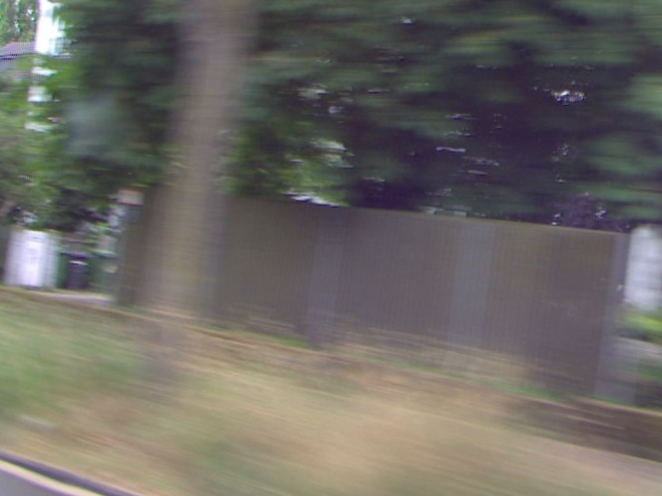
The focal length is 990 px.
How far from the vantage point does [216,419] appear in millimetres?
6705

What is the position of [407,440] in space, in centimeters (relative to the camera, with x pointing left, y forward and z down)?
(-43, 558, 104)

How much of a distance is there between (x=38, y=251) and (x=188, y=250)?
1846 centimetres

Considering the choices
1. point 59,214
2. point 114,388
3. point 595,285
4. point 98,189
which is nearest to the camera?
point 114,388

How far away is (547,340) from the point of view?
9.61 m

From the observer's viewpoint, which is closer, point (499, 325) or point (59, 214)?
point (499, 325)

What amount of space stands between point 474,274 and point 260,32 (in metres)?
3.91

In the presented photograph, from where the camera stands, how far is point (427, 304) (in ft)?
35.1

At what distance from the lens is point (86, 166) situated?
15643mm

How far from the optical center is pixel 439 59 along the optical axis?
34.4 ft

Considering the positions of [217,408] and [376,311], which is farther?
[376,311]

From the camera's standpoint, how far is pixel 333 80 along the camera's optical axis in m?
10.7

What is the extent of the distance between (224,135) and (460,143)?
172 inches

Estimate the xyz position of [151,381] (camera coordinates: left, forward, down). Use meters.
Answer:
(1.29, 7.85, 0.97)

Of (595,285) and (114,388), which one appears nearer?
(114,388)

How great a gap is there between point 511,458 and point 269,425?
1.57m

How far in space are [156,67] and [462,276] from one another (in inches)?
187

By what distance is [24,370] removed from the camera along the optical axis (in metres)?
8.44

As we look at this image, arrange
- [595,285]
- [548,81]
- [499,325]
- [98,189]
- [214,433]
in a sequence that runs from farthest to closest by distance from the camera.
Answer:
[98,189], [548,81], [499,325], [595,285], [214,433]

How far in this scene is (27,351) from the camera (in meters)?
9.24

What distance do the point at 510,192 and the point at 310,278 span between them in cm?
257

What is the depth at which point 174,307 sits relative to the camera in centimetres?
787

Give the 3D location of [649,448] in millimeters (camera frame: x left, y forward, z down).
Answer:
(-2789, 8329, 1715)
